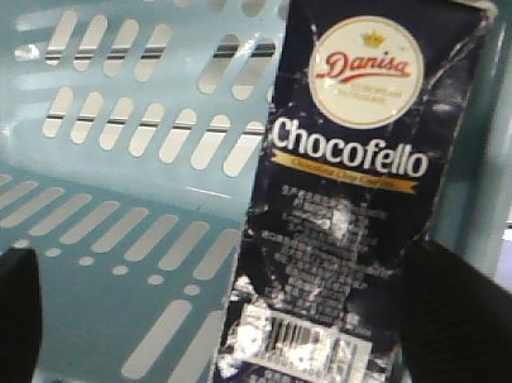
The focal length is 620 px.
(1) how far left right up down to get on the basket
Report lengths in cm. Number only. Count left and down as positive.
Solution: (8.9, -0.1)
